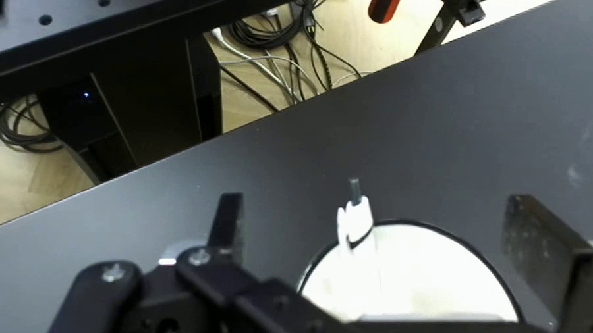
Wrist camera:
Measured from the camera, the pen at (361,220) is 19cm away.
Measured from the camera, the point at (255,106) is 117cm away.
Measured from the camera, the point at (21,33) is 24cm away.
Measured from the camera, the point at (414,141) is 32cm away.
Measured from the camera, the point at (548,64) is 35cm away.
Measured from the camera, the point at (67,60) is 26cm away.
